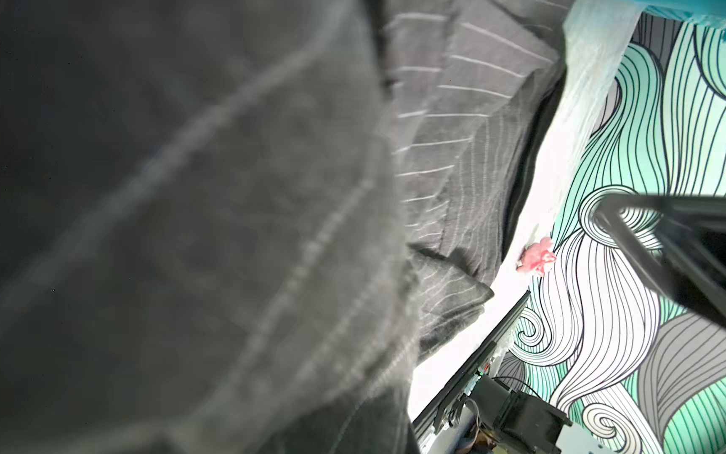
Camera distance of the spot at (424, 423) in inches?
Approximately 15.4 inches
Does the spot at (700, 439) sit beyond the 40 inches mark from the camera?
No
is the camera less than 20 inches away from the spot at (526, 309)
No
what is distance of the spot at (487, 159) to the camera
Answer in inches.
Approximately 7.3 inches
